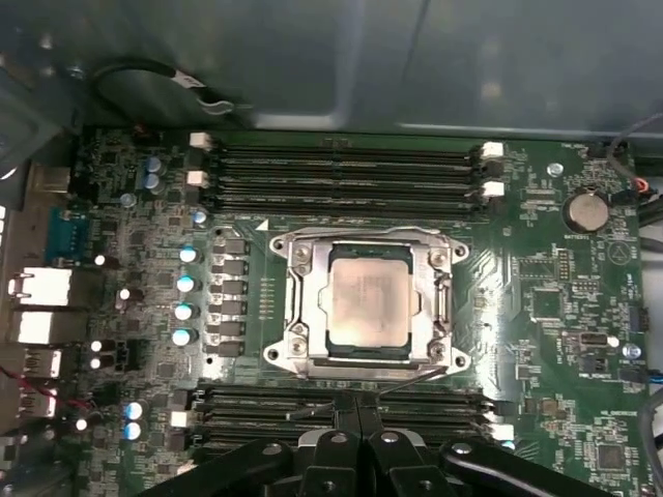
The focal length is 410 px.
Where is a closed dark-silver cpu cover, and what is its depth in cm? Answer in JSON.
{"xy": [444, 298], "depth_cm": 20.5}
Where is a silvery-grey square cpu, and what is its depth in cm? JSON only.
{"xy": [368, 304], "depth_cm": 20.2}
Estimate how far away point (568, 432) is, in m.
0.202
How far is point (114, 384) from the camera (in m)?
0.205
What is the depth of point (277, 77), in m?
0.182
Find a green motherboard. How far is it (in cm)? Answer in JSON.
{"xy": [549, 300], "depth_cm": 21.1}
